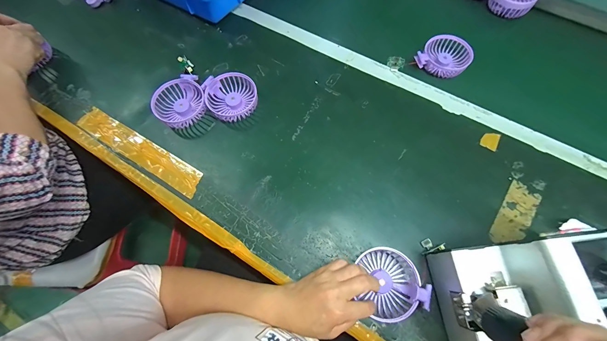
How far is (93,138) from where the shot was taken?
46.7 centimetres

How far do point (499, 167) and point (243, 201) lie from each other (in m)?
0.419

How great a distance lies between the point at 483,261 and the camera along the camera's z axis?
0.995ft

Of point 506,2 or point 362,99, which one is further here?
point 506,2

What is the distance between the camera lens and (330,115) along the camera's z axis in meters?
0.473

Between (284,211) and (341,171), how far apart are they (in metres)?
0.114

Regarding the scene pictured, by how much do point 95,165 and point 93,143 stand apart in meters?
0.150

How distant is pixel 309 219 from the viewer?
1.341 feet

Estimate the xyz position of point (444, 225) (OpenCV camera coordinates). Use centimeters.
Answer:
(21.1, 8.2, 39.3)

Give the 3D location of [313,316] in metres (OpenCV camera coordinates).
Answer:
(0.012, 0.174, 0.314)

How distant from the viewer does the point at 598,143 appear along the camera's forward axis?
1.610ft

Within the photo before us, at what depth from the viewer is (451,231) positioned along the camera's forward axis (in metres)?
0.388

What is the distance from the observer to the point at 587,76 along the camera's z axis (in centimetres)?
52.6

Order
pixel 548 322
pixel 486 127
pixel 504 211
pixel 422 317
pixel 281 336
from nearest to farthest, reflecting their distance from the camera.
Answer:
pixel 548 322 → pixel 281 336 → pixel 422 317 → pixel 504 211 → pixel 486 127

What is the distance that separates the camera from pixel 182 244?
0.933 meters

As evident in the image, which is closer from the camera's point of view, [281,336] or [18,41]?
[281,336]

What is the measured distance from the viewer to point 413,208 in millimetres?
411

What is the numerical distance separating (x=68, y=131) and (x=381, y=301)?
1.976 ft

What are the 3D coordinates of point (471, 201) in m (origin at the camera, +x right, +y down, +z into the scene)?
(0.260, 0.049, 0.408)

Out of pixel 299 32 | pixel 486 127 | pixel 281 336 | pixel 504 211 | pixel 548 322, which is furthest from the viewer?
pixel 299 32

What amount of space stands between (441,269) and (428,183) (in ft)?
0.470

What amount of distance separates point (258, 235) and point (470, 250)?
280 mm

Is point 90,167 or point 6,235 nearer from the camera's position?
point 6,235
